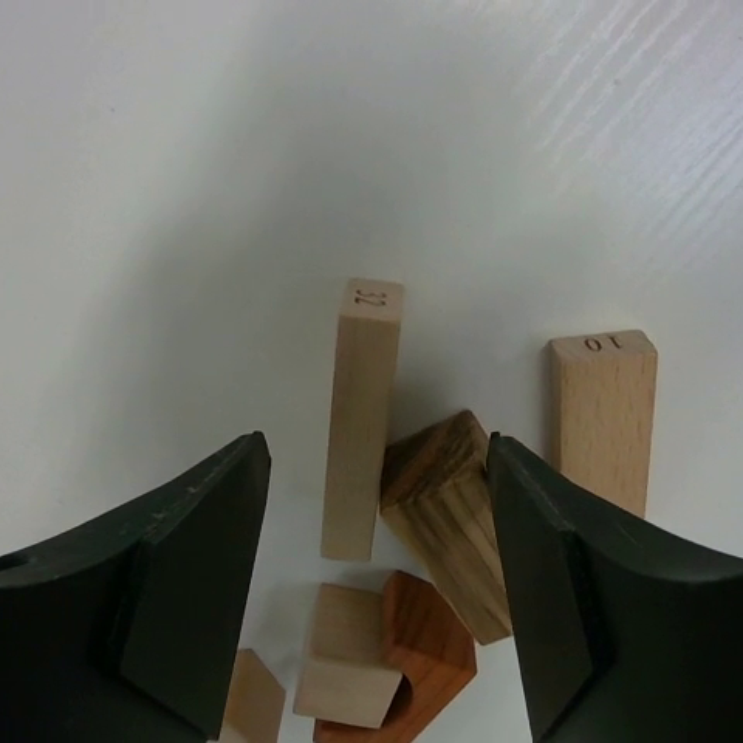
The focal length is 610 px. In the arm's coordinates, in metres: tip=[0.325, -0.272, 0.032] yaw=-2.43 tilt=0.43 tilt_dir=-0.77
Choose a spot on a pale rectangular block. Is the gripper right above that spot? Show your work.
Pale rectangular block: at (370, 316)
Spot straight below the gripper: (374, 445)
Offset right in the picture ≈ 0.000 m
Offset up in the picture ≈ 0.033 m
Picture right, in the arm's axes = (cos(yaw), sin(yaw)) = (cos(-2.43), sin(-2.43)) = (-0.757, -0.653)
Picture up, in the arm's axes = (-sin(yaw), cos(yaw)) = (0.653, -0.757)
Move = offset right × picture right + offset up × picture up = 0.000 × (-0.757, -0.653) + 0.033 × (0.653, -0.757) = (0.022, -0.025) m
New position = tip + move = (0.325, -0.272) + (0.022, -0.025) = (0.347, -0.297) m
Length of the move = √(0.022² + (-0.025)²) = 0.033 m
Lined up (within 0.02 m)? 0.033 ≥ 0.02, so no
